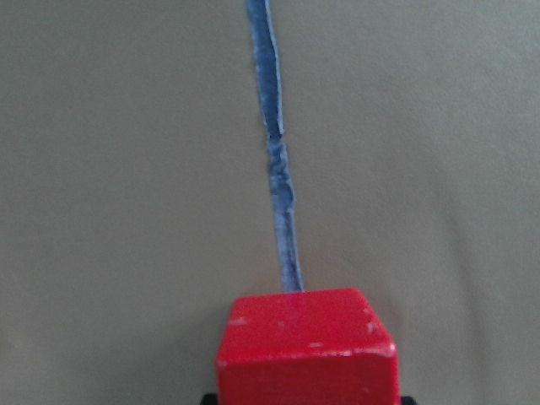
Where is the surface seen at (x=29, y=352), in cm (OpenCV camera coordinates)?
(-9.9, 6.2, 15.9)

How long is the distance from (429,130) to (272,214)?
0.068m

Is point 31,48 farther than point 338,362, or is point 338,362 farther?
point 31,48

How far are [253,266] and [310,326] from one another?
0.045 meters

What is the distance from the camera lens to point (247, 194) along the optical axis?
0.152 m

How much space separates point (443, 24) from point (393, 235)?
81mm

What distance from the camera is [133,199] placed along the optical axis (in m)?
0.153

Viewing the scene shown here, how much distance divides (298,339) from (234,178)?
6.8 centimetres

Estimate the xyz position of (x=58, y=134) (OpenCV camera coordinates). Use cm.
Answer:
(-8.2, -2.6, 15.0)

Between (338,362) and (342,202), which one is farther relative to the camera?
(342,202)

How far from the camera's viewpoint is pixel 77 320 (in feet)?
0.517

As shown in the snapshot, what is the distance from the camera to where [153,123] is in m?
0.150

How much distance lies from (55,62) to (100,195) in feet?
0.174

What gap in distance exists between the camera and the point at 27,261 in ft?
0.510

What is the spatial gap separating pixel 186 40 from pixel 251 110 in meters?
0.035

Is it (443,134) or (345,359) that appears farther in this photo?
(443,134)

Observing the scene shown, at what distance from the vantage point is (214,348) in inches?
6.21

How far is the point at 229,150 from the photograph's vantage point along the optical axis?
0.150 meters

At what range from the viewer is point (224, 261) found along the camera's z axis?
154mm

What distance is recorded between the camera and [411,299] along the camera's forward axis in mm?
155

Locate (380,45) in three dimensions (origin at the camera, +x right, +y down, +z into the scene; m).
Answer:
(0.041, -0.058, 0.146)
